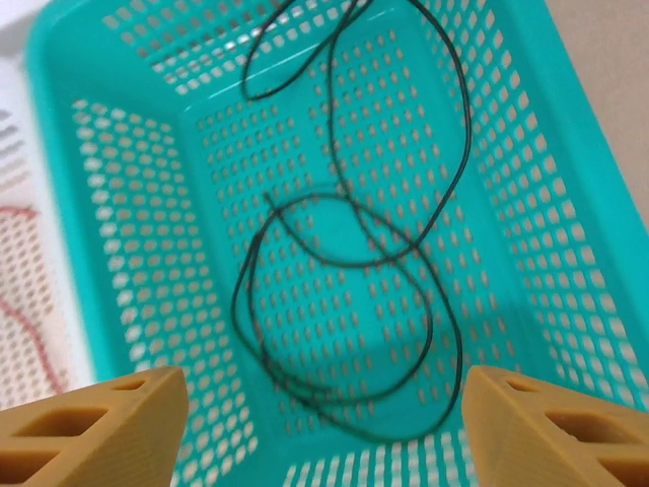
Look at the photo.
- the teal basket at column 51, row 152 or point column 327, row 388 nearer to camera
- the teal basket at column 51, row 152
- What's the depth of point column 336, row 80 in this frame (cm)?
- 29.2 cm
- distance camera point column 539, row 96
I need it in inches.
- 6.7 in
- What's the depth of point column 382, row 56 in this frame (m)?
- 0.283 m
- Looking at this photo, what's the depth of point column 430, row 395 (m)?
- 0.261 m
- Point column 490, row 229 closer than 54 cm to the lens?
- yes
